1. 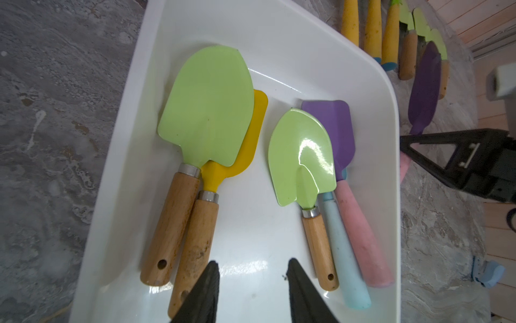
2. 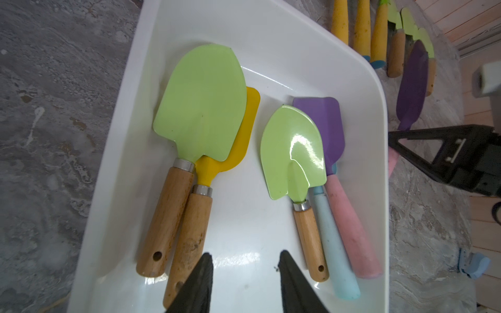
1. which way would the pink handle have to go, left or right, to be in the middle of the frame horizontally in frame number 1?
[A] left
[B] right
A
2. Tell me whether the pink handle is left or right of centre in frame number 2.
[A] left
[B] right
B
